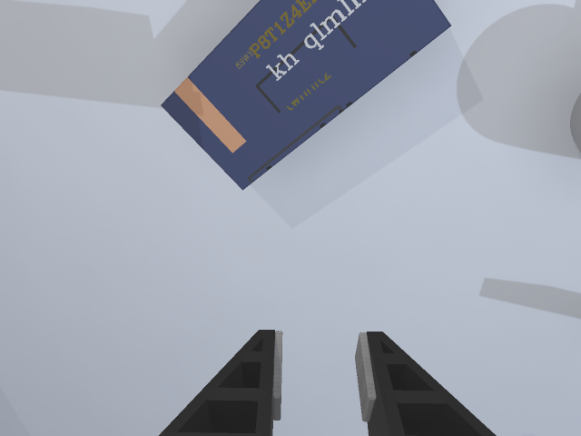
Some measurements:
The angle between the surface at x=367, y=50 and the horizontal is 0 degrees.
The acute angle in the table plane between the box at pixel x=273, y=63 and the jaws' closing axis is 44 degrees.
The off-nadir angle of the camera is 33 degrees.
